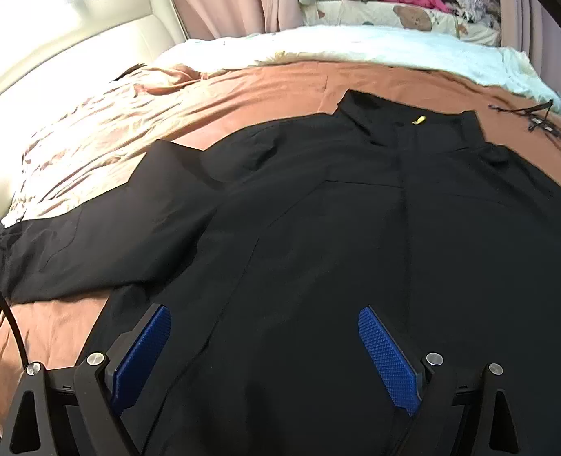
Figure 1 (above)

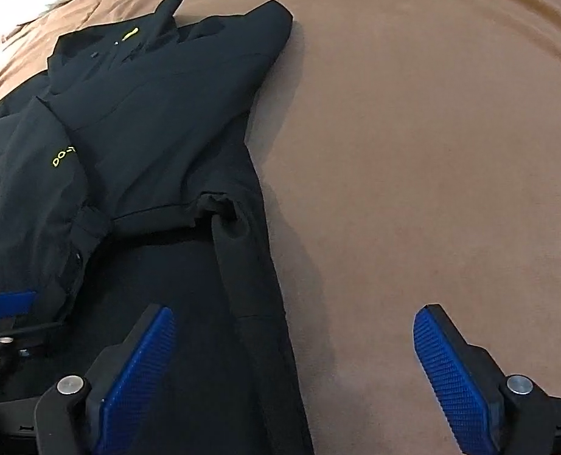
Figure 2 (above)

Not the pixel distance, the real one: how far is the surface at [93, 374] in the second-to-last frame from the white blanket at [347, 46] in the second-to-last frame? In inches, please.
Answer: 46.2 inches
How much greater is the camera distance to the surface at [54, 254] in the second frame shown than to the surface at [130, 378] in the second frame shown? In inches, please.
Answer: 5.5 inches
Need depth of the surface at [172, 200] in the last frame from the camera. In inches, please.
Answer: 8.9 inches
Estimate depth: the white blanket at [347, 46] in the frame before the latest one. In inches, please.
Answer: 33.2 inches
